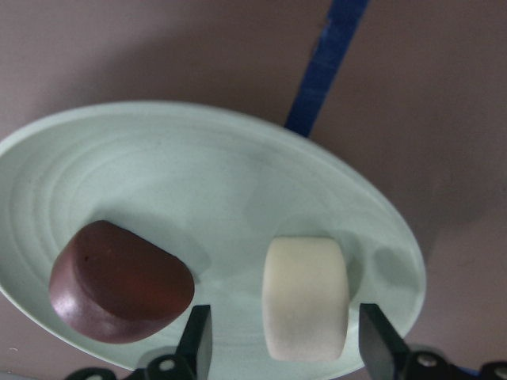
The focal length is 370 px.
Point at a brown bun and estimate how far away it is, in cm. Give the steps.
Pixel: (119, 283)
Opposite edges: (59, 256), (173, 320)
Apparent span = sqrt((173 - 59)**2 + (320 - 256)**2) = 131 px
True span ~ 5.8 cm
Distance from the camera = focal length * true span / apparent span = 370 * 5.8 / 131 = 16.4 cm
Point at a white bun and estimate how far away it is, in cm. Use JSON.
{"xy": [305, 297], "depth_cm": 14.7}
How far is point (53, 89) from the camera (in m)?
0.133
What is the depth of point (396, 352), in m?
0.115
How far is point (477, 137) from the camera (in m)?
0.128
